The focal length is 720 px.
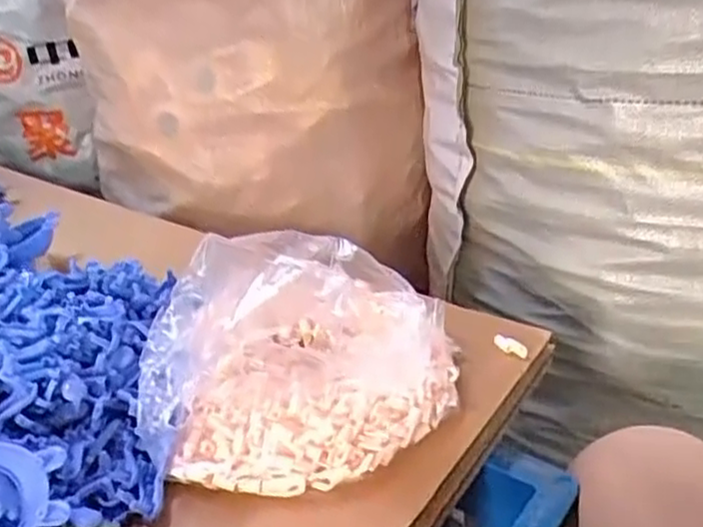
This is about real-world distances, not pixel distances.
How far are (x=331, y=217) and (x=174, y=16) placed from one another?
0.967ft

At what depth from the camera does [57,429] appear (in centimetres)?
42.7

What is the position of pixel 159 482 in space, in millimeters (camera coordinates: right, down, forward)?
(-109, 124, 407)

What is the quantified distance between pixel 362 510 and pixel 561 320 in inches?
12.49

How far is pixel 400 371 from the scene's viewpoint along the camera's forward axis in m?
0.455

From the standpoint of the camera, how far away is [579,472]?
1.471ft

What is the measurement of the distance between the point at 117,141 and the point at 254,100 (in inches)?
7.37

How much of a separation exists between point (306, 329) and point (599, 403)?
309mm

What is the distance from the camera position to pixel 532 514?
421 millimetres

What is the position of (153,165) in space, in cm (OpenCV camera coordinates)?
(-22.8, -11.3, 82.9)

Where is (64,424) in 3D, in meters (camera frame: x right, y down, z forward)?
(-0.172, 0.096, 0.431)

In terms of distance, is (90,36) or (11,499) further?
(90,36)

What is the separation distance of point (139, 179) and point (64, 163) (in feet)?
0.885

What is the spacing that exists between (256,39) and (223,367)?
0.413m

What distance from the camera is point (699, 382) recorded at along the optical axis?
0.608m

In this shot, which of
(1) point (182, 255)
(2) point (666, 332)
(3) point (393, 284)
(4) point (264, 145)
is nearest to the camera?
(3) point (393, 284)

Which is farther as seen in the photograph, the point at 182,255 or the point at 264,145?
the point at 264,145

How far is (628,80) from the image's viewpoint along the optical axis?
1.710ft

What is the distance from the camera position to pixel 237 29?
29.92 inches

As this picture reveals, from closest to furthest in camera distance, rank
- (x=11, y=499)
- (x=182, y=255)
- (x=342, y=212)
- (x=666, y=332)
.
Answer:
(x=11, y=499)
(x=666, y=332)
(x=182, y=255)
(x=342, y=212)

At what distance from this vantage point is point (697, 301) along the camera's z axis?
57.5cm

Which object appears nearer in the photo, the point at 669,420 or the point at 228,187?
the point at 669,420

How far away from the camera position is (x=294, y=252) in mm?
497
